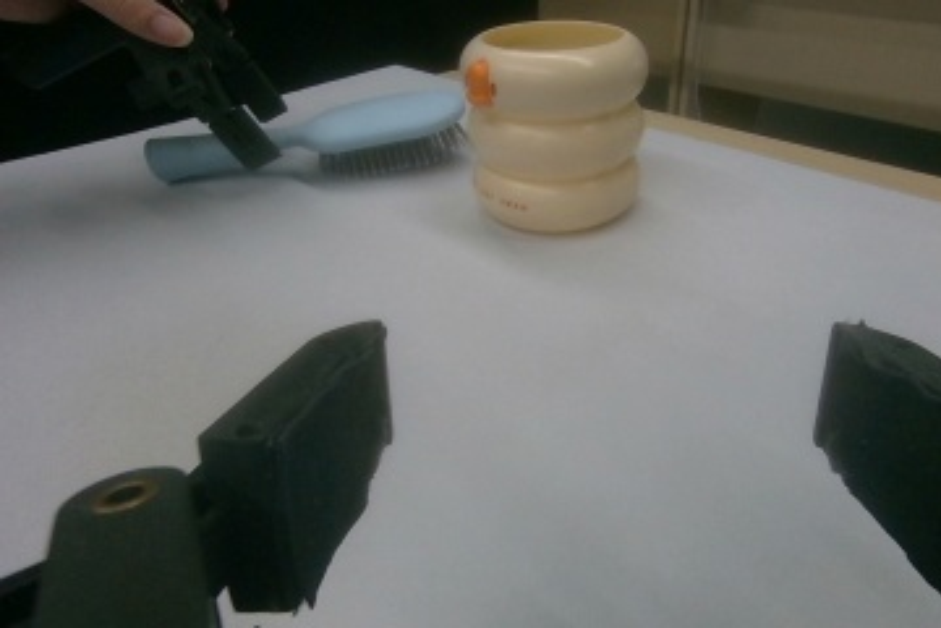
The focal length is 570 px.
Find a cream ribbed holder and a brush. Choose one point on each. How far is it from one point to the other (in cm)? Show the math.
Cream ribbed holder: pixel (555, 71), depth ≈ 27.7 cm
Brush: pixel (385, 134), depth ≈ 39.7 cm
Gap in the image plane ≈ 11.9 cm
Depth gap = 39.7 - 27.7 = 12.0 cm
Distance = √(gap in the image plane² + depth gap²) = √(11.9² + 12.0²) = 16.9 cm
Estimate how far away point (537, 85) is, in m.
0.279
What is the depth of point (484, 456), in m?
0.208
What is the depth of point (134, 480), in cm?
6.3
